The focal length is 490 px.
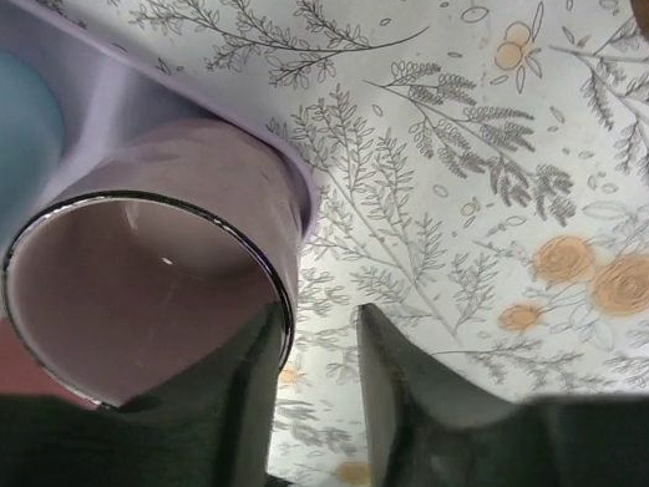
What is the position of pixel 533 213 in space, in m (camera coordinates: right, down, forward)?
(0.097, -0.014, 0.225)

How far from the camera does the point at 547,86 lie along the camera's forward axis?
0.195 m

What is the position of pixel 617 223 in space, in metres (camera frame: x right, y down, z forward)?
(0.136, -0.009, 0.226)

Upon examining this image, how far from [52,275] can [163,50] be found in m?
0.096

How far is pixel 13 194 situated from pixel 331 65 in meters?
0.125

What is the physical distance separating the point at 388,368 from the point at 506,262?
16.8 centimetres

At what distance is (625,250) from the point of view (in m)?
0.234

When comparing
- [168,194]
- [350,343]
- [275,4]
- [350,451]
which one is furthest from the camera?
[350,451]

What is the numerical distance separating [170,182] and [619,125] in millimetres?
181

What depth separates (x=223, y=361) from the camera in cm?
9.4

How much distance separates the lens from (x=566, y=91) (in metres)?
0.196

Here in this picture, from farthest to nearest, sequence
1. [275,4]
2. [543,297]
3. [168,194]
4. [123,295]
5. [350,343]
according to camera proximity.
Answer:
[350,343] > [543,297] > [123,295] > [275,4] > [168,194]

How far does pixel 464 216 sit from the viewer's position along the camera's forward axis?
227 millimetres

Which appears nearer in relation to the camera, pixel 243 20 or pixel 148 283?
pixel 243 20

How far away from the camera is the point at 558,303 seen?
0.252 metres

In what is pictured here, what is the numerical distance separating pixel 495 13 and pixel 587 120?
0.199 ft

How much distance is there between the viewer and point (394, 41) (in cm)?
18.9

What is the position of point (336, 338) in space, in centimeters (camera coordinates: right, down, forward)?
(0.7, 5.2, 26.9)

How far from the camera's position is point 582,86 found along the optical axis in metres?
0.195

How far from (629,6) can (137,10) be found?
184mm

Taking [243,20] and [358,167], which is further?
[358,167]

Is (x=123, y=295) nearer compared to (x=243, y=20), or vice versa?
(x=243, y=20)

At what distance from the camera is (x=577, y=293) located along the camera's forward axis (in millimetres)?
248
